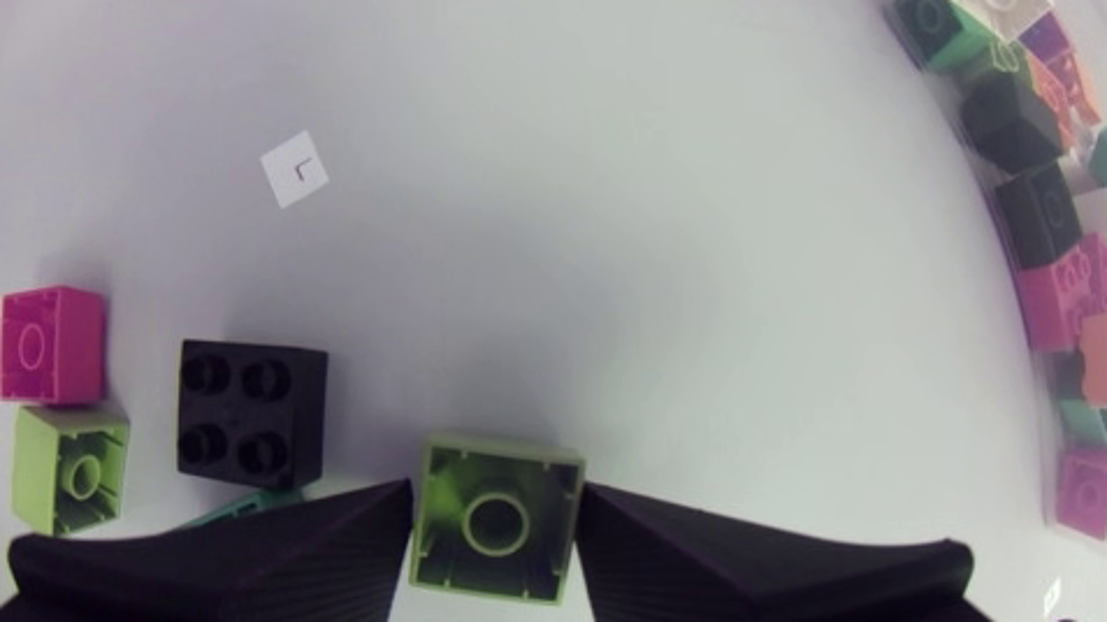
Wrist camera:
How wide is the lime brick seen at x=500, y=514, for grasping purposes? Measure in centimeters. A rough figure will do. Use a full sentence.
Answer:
A gripper closing on the lime brick seen at x=500, y=514 needs an opening of about 4 centimeters.
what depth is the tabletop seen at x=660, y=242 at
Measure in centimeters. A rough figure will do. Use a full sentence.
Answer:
From the viewpoint of this photo, the tabletop seen at x=660, y=242 is 12 centimeters away.
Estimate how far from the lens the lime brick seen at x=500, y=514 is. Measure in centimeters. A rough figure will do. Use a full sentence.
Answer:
From the viewpoint of this photo, the lime brick seen at x=500, y=514 is 12 centimeters away.
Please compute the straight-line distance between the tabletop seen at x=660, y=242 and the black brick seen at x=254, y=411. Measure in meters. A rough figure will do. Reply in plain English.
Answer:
Straight-line distance, the tabletop seen at x=660, y=242 to the black brick seen at x=254, y=411: 0.10 meters.
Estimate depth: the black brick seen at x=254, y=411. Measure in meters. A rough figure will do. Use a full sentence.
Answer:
The camera sees the black brick seen at x=254, y=411 at a depth of 0.11 meters.
